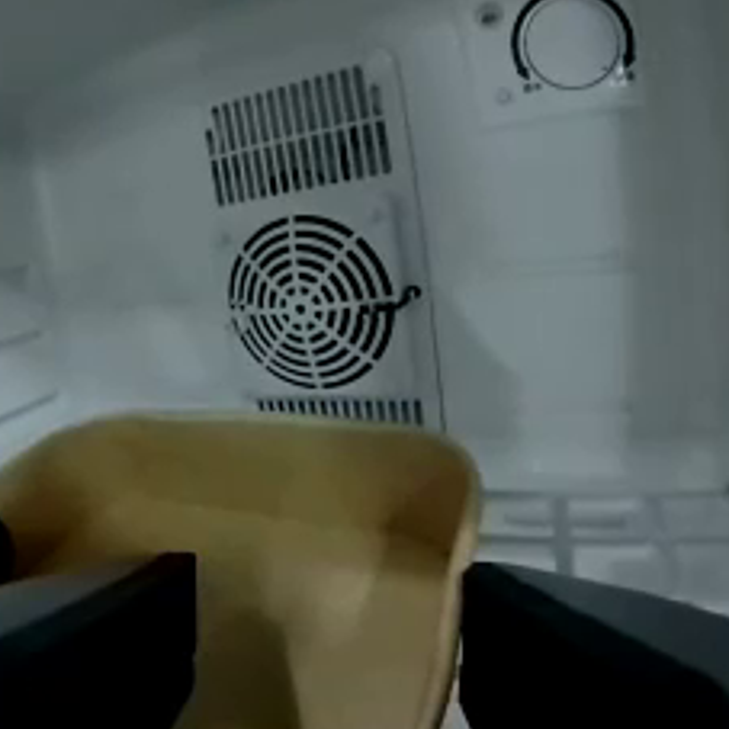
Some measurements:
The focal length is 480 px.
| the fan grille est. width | 0.08 m |
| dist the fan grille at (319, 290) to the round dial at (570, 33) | 0.14 m |
